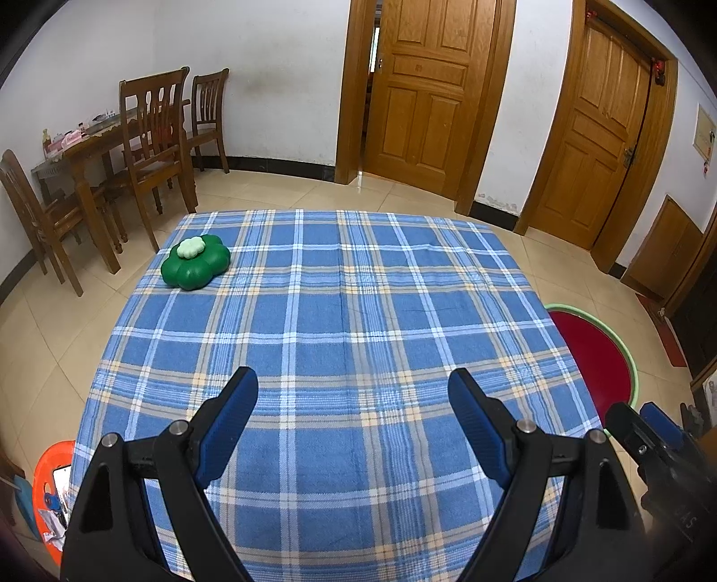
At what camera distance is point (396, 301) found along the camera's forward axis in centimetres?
31.0

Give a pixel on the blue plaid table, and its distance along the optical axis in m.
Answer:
(341, 340), 0.266 m

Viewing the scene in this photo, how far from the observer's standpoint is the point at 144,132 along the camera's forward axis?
817mm

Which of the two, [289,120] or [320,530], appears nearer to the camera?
[320,530]

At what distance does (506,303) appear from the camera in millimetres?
322

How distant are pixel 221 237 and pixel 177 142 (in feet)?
4.098

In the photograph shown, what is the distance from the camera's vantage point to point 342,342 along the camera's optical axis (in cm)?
26.3

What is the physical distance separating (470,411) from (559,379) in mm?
252

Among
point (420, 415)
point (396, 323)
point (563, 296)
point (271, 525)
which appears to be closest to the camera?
point (271, 525)

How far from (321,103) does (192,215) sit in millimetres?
1581

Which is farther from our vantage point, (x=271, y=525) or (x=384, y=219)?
(x=384, y=219)

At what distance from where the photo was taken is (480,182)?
1555 mm

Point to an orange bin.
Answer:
[50, 484]

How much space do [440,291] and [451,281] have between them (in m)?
0.027

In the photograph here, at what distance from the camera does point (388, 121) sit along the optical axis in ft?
5.719

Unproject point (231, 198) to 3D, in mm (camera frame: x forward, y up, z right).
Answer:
(1662, 666, -849)

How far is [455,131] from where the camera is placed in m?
1.564

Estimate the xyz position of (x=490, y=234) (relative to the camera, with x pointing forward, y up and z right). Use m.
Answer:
(0.453, 0.113, 0.246)

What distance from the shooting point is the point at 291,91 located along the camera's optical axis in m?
1.479
